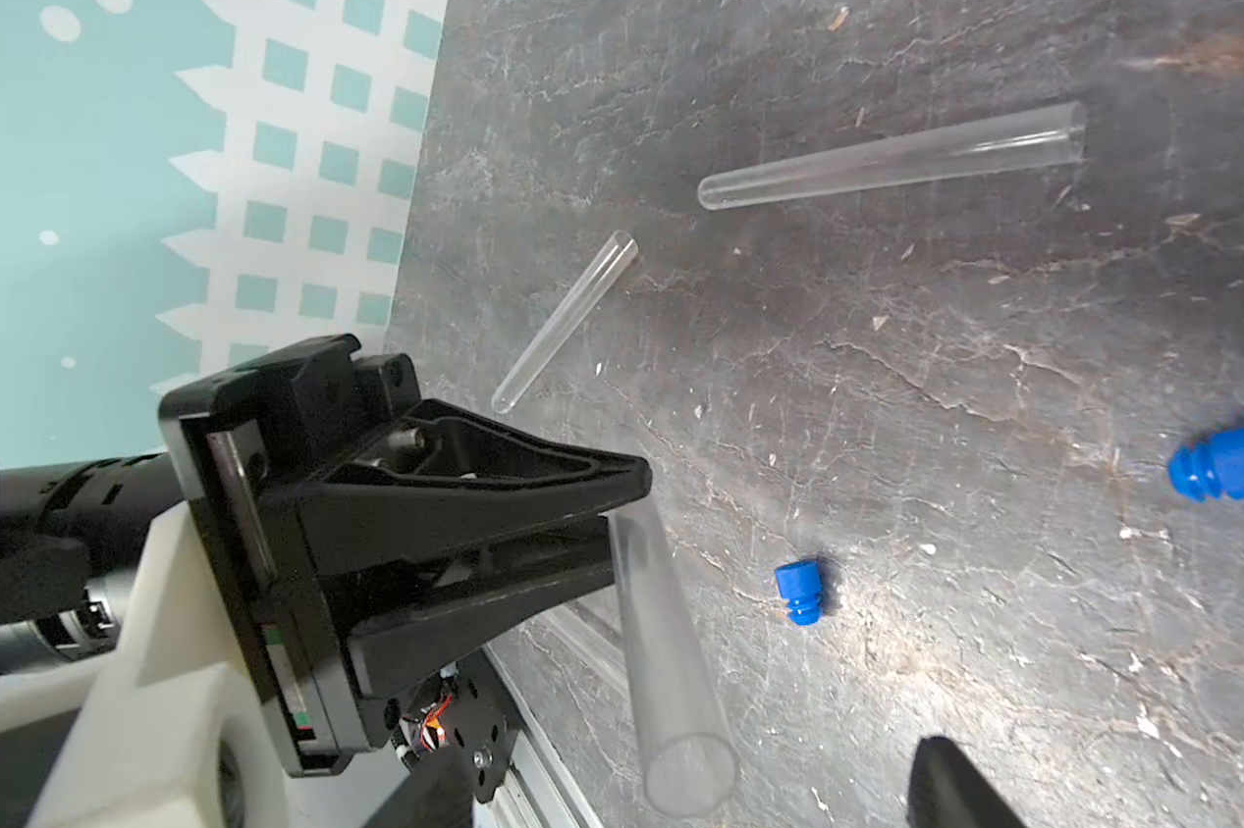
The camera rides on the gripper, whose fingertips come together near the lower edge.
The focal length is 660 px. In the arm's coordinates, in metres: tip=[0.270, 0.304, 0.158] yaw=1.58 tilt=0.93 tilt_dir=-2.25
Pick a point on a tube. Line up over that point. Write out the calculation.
Tube: at (1034, 136)
Spot straight below the gripper: (1041, 635)
Offset right in the image ≈ 0.005 m
Offset up in the image ≈ 0.138 m
Image right, in the arm's axes = (cos(yaw), sin(yaw)) = (cos(1.58), sin(1.58)) = (-0.009, 1.000)
Image up, in the arm's axes = (-sin(yaw), cos(yaw)) = (-1.000, -0.009)
Move = offset right × image right + offset up × image up = 0.005 × (-0.009, 1.000) + 0.138 × (-1.000, -0.009) = (-0.138, 0.004) m
Target = tip + move = (0.270, 0.304) + (-0.138, 0.004) = (0.132, 0.308) m
Distance to move = √((-0.138)² + 0.004²) = 0.138 m
Lined up to begin with (within 0.02 m)? 0.138 ≥ 0.02, so no
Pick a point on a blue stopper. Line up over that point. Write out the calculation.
Blue stopper: at (1237, 463)
Spot straight below the gripper: (1041, 635)
Offset right in the image ≈ 0.048 m
Offset up in the image ≈ 0.048 m
Image right, in the arm's axes = (cos(yaw), sin(yaw)) = (cos(1.58), sin(1.58)) = (-0.009, 1.000)
Image up, in the arm's axes = (-sin(yaw), cos(yaw)) = (-1.000, -0.009)
Move = offset right × image right + offset up × image up = 0.048 × (-0.009, 1.000) + 0.048 × (-1.000, -0.009) = (-0.048, 0.048) m
Target = tip + move = (0.270, 0.304) + (-0.048, 0.048) = (0.222, 0.352) m
Distance to move = √((-0.048)² + 0.048²) = 0.068 m
Lined up to begin with (within 0.02 m)? 0.068 ≥ 0.02, so no
